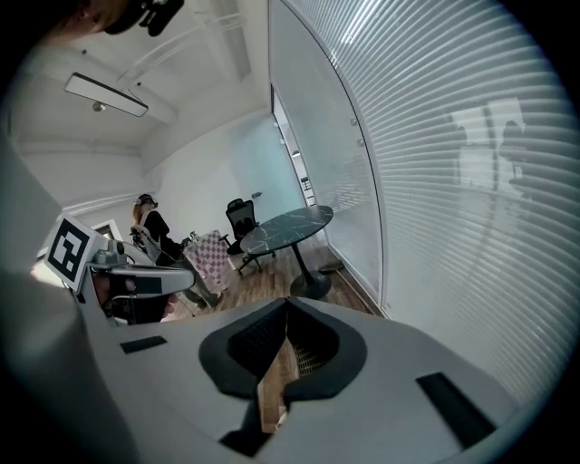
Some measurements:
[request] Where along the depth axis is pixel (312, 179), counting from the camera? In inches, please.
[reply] 58.3 in from the camera.
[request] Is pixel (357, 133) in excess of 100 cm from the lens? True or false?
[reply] false
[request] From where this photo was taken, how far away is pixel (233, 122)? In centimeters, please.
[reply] Roughly 201.9 cm.
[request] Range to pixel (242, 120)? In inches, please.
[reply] About 79.8 in.
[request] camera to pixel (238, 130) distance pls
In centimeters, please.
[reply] About 206.9 cm.
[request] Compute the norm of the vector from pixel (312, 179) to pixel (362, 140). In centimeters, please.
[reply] That's roughly 101.4 cm.
